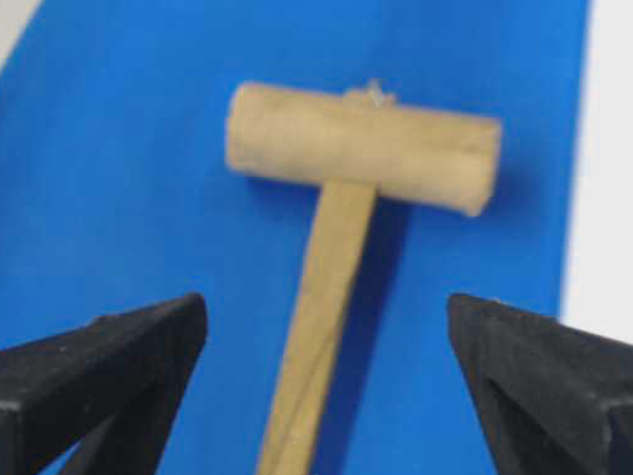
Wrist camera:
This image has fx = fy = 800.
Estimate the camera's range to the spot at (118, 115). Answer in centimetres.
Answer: 35.3 centimeters
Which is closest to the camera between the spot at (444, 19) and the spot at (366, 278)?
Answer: the spot at (366, 278)
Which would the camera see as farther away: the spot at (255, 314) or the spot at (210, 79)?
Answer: the spot at (210, 79)
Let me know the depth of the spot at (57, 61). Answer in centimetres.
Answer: 37.5 centimeters
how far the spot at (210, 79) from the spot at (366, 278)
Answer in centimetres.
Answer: 11.7 centimeters
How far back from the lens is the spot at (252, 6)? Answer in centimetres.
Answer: 37.9 centimeters
